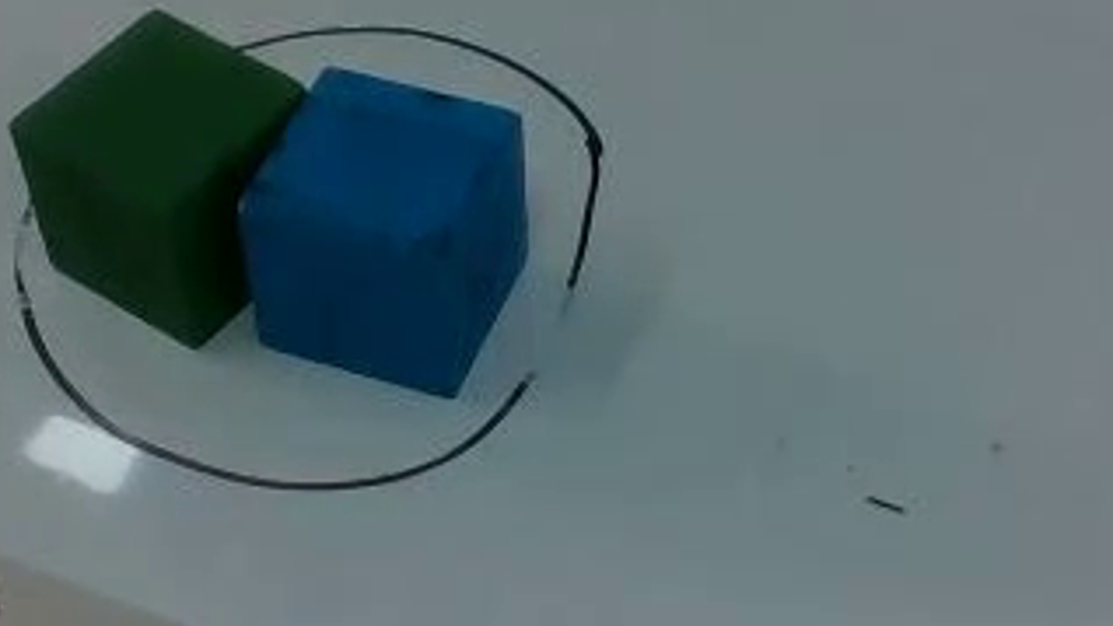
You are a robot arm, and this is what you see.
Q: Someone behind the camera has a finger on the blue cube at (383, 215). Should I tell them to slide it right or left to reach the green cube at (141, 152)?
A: Left
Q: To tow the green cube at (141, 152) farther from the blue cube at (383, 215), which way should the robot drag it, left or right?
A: Left
